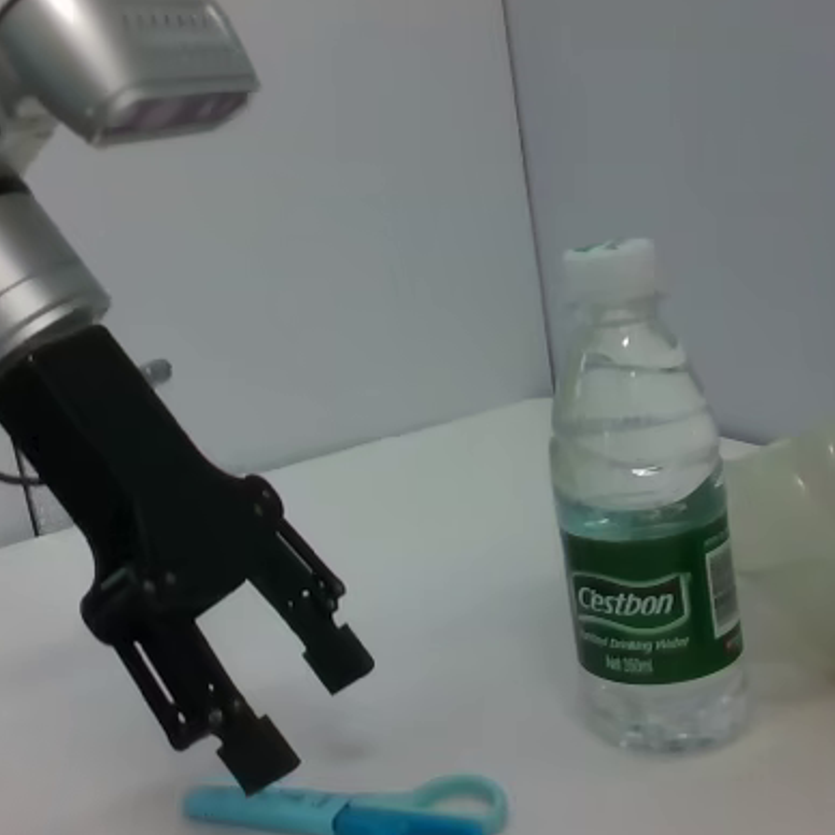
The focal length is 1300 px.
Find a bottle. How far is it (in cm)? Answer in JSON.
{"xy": [633, 433], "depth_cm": 43.4}
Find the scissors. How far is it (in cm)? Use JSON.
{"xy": [375, 821], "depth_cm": 43.5}
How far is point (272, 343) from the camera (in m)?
0.907
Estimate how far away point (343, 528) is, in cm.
77.0
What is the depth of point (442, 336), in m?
0.963
